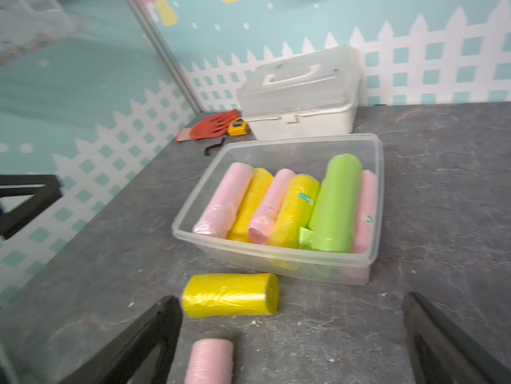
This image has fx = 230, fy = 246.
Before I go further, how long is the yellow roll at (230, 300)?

13.7 cm

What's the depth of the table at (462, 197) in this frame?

34.1 cm

